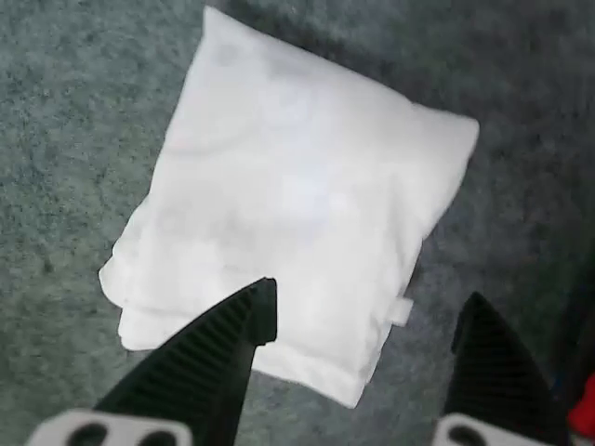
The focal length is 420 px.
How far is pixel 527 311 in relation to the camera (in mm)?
238

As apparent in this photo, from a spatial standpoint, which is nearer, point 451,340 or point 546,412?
point 546,412

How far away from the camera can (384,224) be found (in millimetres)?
232

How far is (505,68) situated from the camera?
209 millimetres

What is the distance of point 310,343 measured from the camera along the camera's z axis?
0.25 metres

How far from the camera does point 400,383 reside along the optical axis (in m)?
0.26

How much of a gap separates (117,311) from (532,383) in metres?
0.23

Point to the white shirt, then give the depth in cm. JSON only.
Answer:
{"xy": [297, 203], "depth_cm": 23.2}

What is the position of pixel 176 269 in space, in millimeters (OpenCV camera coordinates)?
(-76, 27, 246)

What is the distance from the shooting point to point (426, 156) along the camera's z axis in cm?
22.2

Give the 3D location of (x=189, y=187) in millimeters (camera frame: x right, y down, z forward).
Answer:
(-65, -20, 233)

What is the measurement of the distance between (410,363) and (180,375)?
0.19m

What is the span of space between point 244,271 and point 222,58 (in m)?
0.12

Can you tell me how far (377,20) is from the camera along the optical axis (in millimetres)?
208

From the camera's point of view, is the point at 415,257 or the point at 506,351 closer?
the point at 506,351

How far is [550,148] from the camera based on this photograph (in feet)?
0.71

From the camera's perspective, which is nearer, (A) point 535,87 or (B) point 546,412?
(B) point 546,412
